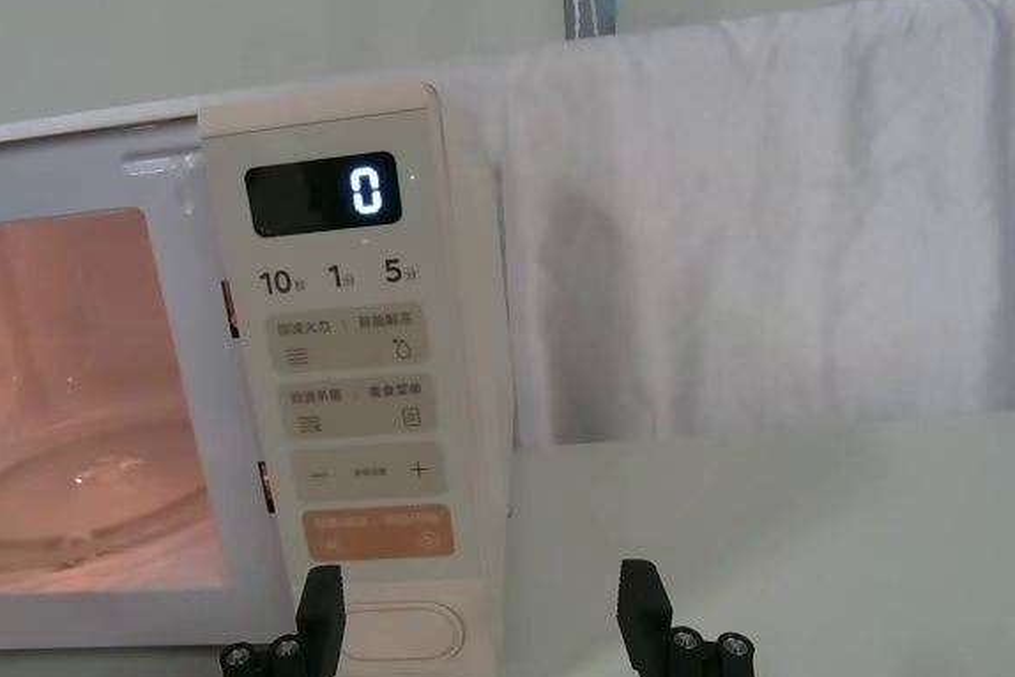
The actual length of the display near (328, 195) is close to 0.052 m.
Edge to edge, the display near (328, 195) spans 0.023 m.
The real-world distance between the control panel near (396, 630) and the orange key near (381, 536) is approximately 0.044 m.
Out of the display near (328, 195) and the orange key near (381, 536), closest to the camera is the display.
